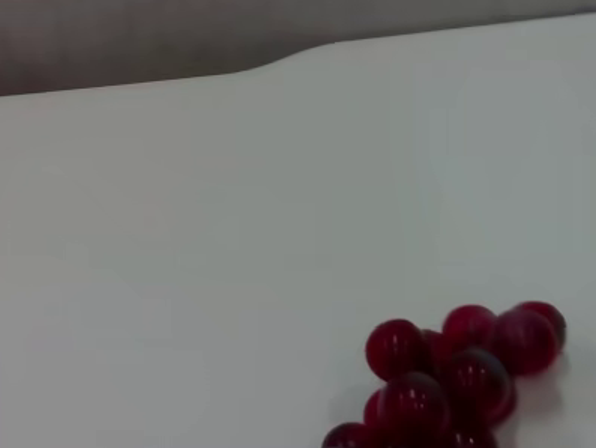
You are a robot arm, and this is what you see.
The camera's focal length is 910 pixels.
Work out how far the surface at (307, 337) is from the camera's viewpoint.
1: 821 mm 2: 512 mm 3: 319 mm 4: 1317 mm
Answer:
3: 319 mm
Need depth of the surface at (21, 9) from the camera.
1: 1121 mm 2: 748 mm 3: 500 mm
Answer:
3: 500 mm
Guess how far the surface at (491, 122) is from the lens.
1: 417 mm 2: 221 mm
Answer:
1: 417 mm
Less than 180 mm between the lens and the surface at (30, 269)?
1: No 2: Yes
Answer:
1: No
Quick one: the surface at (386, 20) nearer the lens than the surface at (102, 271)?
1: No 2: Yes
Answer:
1: No
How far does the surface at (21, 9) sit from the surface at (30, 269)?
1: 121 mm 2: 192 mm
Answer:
2: 192 mm
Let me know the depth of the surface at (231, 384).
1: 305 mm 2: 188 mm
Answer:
1: 305 mm
